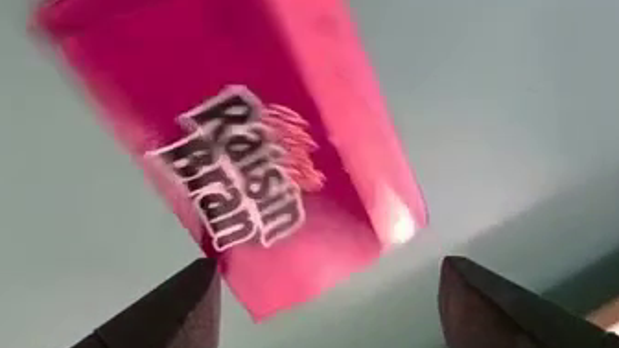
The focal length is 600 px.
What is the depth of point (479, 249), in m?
0.30
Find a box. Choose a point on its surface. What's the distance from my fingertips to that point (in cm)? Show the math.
Where the fingertips would meet: at (347, 288), depth: about 10.9 cm
Box: at (194, 23), depth: about 8.5 cm
Forward = object depth - fingertip depth = 8.5 - 10.9 = -2.4 cm
Right of the fingertips: about -2.4 cm
Down from the fingertips: about -4.2 cm
Distance = sqrt(forward^2 + right^2 + down^2) = sqrt((-2.4)^2 + (-2.4)^2 + (-4.2)^2) = 5.4 cm
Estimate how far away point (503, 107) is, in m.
0.26
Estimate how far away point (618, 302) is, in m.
0.30
